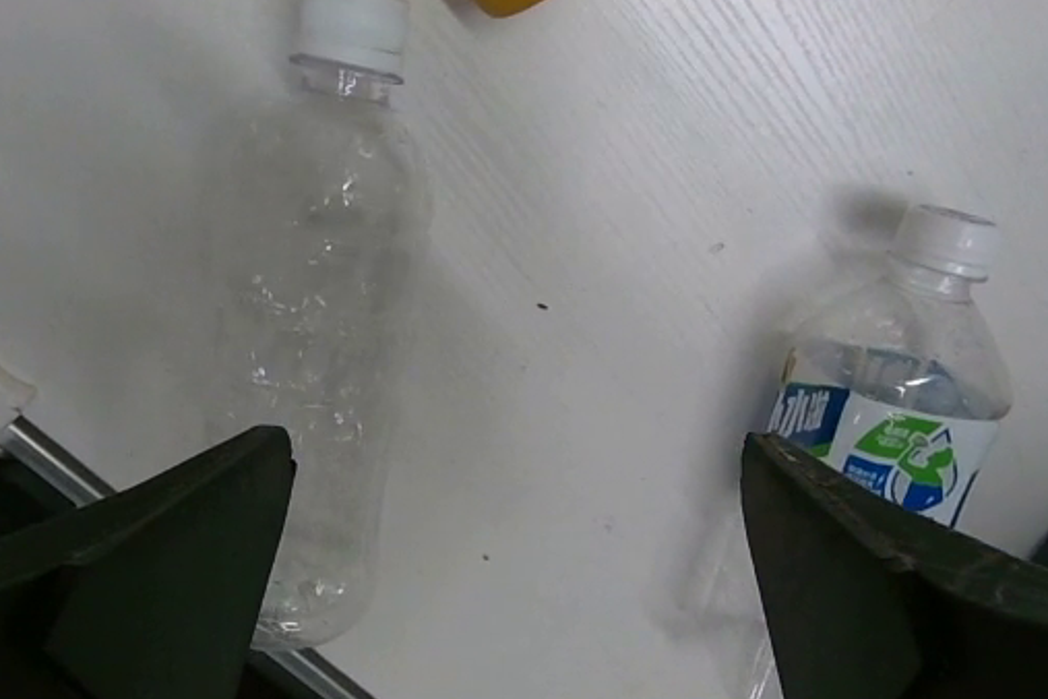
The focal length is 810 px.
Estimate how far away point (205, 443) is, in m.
0.308
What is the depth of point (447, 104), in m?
0.268
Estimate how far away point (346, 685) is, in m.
0.359
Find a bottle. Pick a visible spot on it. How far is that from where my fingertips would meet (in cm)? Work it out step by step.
Where the fingertips would meet: pixel (511, 448), depth: about 14.9 cm
Bottle: pixel (329, 205), depth: about 27.6 cm
Forward = object depth - fingertip depth = 27.6 - 14.9 = 12.7 cm
Right of the fingertips: about -6.6 cm
Down from the fingertips: about -6.8 cm
Straight-line distance = sqrt(forward^2 + right^2 + down^2) = sqrt(12.7^2 + (-6.6)^2 + (-6.8)^2) = 15.8 cm
